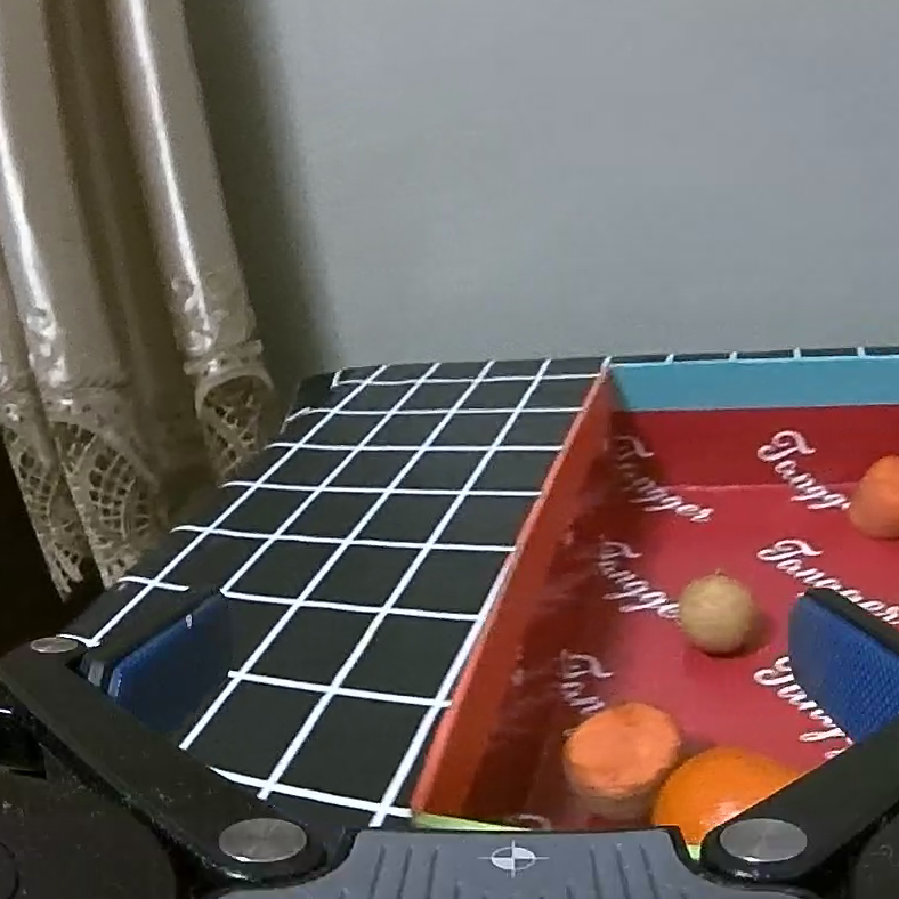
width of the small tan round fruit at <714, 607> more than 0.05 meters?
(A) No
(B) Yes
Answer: (A)
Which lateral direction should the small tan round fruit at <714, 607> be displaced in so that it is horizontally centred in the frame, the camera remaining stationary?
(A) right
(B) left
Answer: (B)
